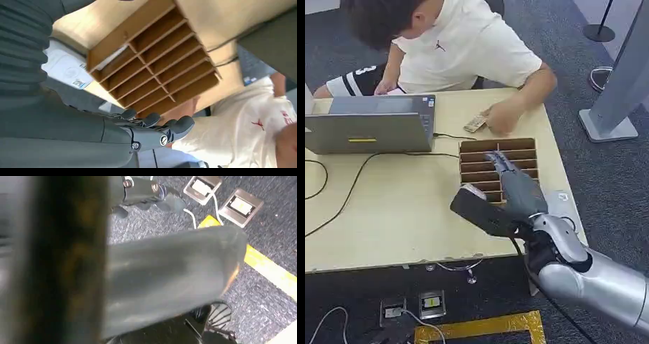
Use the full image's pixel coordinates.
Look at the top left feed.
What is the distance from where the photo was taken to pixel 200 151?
23.94 inches

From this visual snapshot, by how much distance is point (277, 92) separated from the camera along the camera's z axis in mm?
663

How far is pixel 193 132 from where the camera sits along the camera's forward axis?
638 mm

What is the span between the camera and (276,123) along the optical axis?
585 millimetres

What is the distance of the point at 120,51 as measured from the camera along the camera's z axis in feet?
1.084

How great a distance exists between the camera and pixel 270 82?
67.9 cm

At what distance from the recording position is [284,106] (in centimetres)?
62.3
